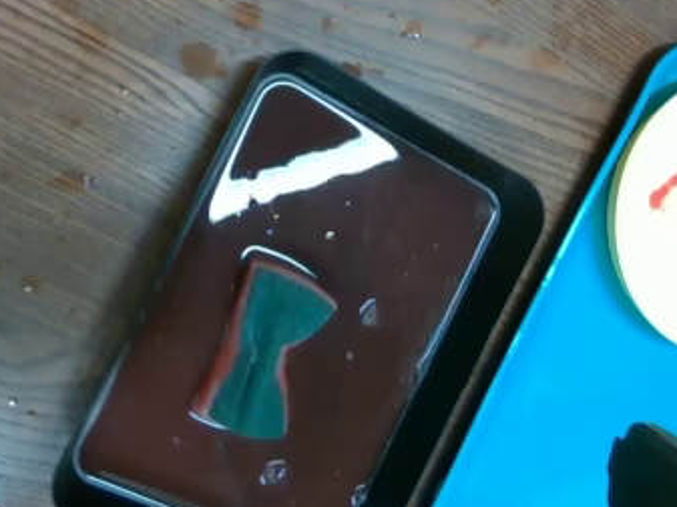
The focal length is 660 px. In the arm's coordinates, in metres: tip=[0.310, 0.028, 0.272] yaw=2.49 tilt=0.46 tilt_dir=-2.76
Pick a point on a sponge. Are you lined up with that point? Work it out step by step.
Sponge: at (284, 308)
Going straight down, the gripper lands at: (173, 249)
Offset right in the picture ≈ 0.063 m
Offset up in the picture ≈ -0.035 m
Picture right, in the arm's axes = (cos(yaw), sin(yaw)) = (cos(2.49), sin(2.49)) = (-0.795, 0.606)
Picture up, in the arm's axes = (-sin(yaw), cos(yaw)) = (-0.606, -0.795)
Move = offset right × picture right + offset up × picture up = 0.063 × (-0.795, 0.606) + (-0.035) × (-0.606, -0.795) = (-0.029, 0.066) m
Target = tip + move = (0.310, 0.028) + (-0.029, 0.066) = (0.281, 0.094) m
Distance to move = √((-0.029)² + 0.066²) = 0.072 m
Lined up (within 0.02 m)? 0.072 ≥ 0.02, so no
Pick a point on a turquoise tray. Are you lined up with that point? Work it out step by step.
Turquoise tray: at (591, 377)
Going straight down, the gripper lands at: (173, 249)
Offset right in the picture ≈ 0.274 m
Offset up in the picture ≈ -0.090 m
Picture right, in the arm's axes = (cos(yaw), sin(yaw)) = (cos(2.49), sin(2.49)) = (-0.795, 0.606)
Picture up, in the arm's axes = (-sin(yaw), cos(yaw)) = (-0.606, -0.795)
Move = offset right × picture right + offset up × picture up = 0.274 × (-0.795, 0.606) + (-0.090) × (-0.606, -0.795) = (-0.163, 0.238) m
Target = tip + move = (0.310, 0.028) + (-0.163, 0.238) = (0.147, 0.266) m
Distance to move = √((-0.163)² + 0.238²) = 0.288 m
Lined up (within 0.02 m)? 0.288 ≥ 0.02, so no
